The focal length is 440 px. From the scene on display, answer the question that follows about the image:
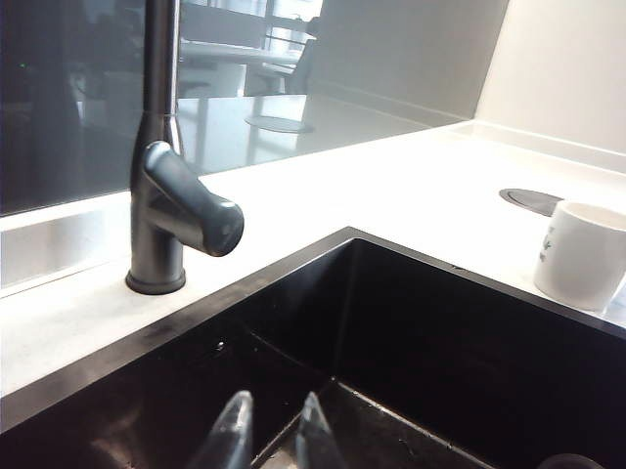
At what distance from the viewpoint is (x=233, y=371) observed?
0.39 metres

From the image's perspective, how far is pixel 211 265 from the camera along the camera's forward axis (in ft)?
1.39

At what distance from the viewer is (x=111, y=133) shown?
383 mm

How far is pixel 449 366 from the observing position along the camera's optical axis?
505mm

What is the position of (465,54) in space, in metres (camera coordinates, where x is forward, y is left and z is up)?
(1.140, -0.367, 0.464)

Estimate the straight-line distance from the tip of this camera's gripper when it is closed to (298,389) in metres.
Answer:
0.44

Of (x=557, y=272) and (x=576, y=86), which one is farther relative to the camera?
(x=576, y=86)

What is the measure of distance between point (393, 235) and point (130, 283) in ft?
1.06

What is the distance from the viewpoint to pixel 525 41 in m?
1.29

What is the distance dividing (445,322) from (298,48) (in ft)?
1.27

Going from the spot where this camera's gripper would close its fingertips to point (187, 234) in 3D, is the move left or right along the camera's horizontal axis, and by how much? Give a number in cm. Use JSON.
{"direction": "left", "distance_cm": 8.7}

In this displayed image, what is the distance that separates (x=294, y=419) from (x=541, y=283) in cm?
31.7

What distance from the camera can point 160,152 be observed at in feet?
0.82

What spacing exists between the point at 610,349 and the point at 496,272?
135mm

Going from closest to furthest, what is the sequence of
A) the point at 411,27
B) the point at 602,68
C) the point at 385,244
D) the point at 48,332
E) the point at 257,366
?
1. the point at 48,332
2. the point at 257,366
3. the point at 385,244
4. the point at 411,27
5. the point at 602,68

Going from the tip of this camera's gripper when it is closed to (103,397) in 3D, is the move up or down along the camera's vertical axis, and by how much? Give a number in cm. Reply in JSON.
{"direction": "down", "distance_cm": 6.0}

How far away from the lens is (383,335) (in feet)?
1.77

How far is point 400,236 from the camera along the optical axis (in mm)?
567

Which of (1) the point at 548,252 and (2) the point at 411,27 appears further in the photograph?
(2) the point at 411,27

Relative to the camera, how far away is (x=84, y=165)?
372mm

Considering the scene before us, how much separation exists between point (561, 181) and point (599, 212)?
25.41 inches

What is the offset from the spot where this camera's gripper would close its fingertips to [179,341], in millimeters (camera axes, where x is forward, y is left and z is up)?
(223, 92, -38)

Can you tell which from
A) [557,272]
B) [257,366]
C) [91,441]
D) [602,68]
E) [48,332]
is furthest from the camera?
[602,68]

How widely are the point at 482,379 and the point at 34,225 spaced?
45.2 cm

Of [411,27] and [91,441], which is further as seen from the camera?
[411,27]

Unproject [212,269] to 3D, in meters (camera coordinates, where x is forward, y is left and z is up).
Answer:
(0.418, 0.102, -0.032)

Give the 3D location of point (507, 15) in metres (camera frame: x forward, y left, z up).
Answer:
(1.303, -0.543, 0.645)
